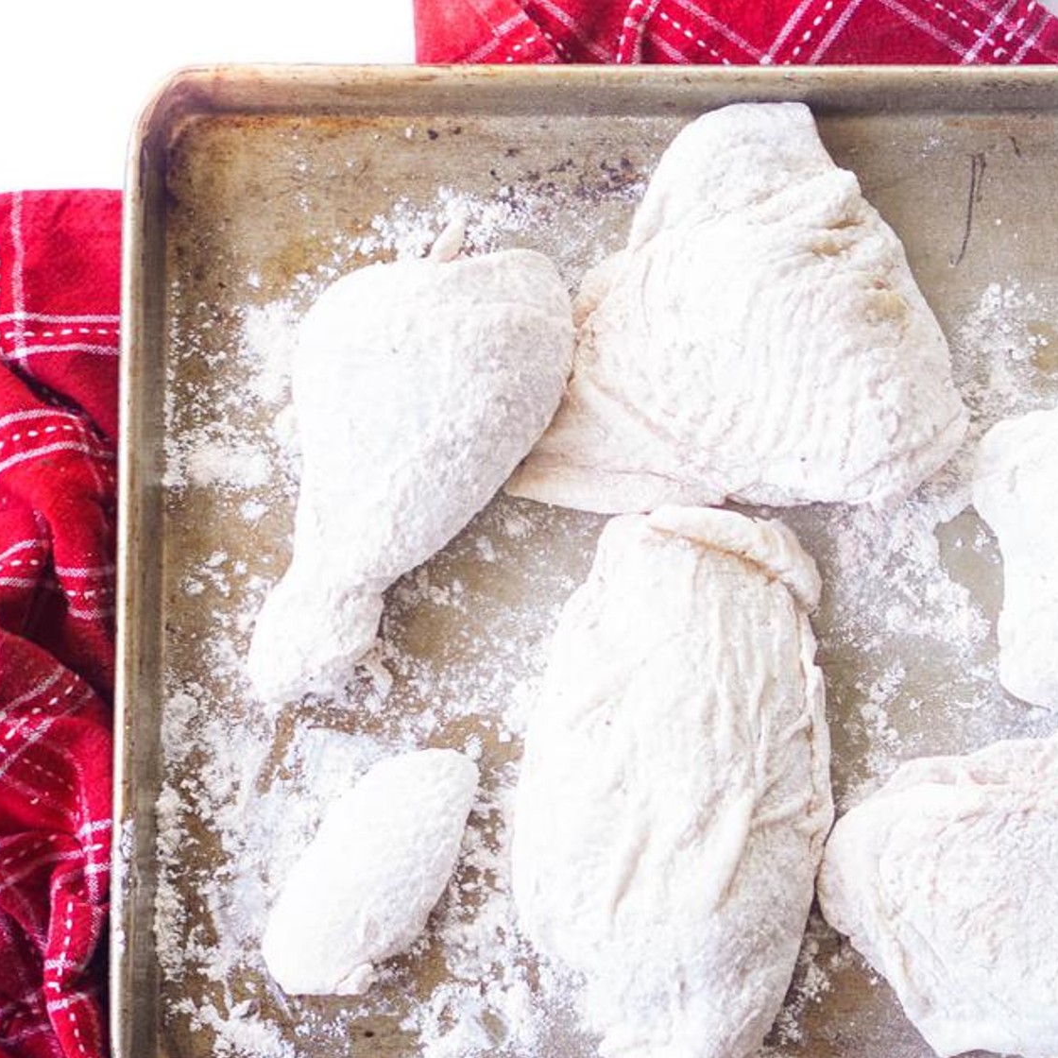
**Question:** Length of the straight line joining the chicken thigh @ x=750, y=338 and the flour-coated chicken piece @ x=403, y=441?
Options: 3 cm | 6 cm | 9 cm
**Answer:** 9 cm

**Question:** How about the chicken thigh @ x=750, y=338, does it exceed 4.6 cm across?
Options: Yes | No
**Answer:** Yes

**Question:** Longest side of the flour-coated chicken piece @ x=403, y=441 — how long?
Options: 13 cm | 19 cm | 9 cm
**Answer:** 13 cm

**Question:** Quick check: the flour-coated chicken piece @ x=403, y=441 wider than 3 cm?
Options: Yes | No
**Answer:** Yes

**Question:** How far away does the flour-coated chicken piece @ x=403, y=441 sit from the point where this was shot?
Options: 59 cm | 29 cm | 7 cm | 15 cm
**Answer:** 59 cm

